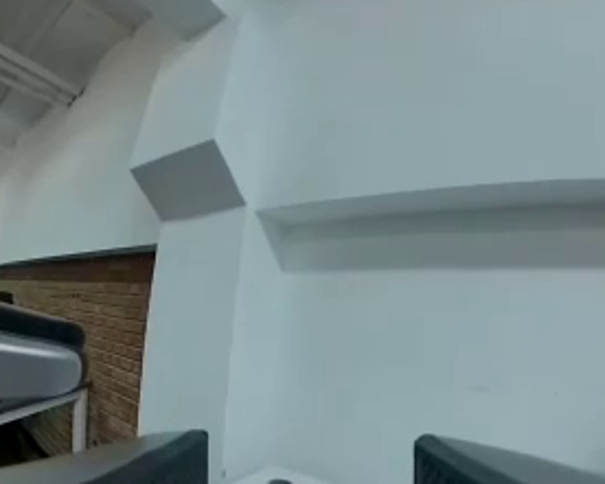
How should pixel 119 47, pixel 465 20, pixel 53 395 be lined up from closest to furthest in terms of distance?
pixel 53 395 < pixel 465 20 < pixel 119 47

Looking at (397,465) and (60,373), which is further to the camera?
(397,465)

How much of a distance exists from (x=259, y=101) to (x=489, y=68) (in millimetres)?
659

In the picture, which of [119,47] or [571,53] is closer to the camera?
[571,53]

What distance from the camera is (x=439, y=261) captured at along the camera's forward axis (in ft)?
2.611

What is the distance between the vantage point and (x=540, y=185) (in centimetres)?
59.4

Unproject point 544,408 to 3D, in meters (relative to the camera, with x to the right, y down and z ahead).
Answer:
(0.541, 0.363, 0.576)

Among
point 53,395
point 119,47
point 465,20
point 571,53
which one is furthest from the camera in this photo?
point 119,47

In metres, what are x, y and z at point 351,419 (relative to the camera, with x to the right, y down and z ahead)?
(0.129, 0.469, 0.792)

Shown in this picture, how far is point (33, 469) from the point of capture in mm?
53

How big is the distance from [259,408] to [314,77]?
39.31 inches

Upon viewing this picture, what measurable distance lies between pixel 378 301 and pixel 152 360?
741 millimetres

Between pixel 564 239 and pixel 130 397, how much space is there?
5.645 feet

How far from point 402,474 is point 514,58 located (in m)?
1.065

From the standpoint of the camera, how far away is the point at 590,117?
1.805ft

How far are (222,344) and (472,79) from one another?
92.5cm

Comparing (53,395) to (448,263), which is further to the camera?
(448,263)

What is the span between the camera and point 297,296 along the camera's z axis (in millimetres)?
979

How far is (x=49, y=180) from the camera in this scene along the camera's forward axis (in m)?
2.195

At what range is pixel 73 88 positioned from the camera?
2.283 meters

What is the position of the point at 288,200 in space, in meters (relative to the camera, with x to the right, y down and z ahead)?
(-0.038, -0.112, 0.887)

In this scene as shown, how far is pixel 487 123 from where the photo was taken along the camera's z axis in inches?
26.21

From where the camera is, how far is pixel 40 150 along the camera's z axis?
102.74 inches
